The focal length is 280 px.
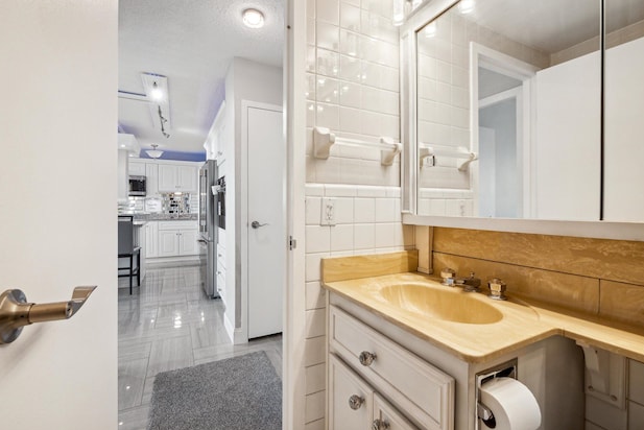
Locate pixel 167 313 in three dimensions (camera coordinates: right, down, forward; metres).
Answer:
(-1.73, 1.11, 3.19)

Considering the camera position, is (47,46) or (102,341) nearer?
(47,46)

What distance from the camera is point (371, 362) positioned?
889 millimetres

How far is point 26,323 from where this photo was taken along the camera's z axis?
40cm

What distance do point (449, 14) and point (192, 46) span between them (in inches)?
83.8

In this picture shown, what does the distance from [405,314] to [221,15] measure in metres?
2.32

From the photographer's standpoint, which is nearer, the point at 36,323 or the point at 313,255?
the point at 36,323

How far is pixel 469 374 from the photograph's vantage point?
62 centimetres

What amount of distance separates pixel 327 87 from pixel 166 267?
575 cm

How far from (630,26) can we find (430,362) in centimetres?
104

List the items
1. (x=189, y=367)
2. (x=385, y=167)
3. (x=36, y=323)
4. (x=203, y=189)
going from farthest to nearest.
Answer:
1. (x=203, y=189)
2. (x=189, y=367)
3. (x=385, y=167)
4. (x=36, y=323)

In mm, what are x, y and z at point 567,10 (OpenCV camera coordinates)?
(785, -652, 887)

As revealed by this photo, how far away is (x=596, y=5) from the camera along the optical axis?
2.66ft

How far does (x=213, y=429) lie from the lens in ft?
4.97

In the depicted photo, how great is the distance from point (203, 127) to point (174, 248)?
3093 millimetres

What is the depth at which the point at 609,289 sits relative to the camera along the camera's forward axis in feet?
2.67

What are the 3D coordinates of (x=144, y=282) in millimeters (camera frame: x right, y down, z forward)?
(-2790, 1061, 4480)

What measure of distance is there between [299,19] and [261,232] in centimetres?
184

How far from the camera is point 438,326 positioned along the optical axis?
74cm

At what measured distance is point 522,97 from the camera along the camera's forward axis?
100 centimetres

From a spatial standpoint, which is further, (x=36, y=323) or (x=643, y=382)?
(x=643, y=382)

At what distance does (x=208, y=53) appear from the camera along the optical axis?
8.37ft

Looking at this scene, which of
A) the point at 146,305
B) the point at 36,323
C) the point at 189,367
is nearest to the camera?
the point at 36,323
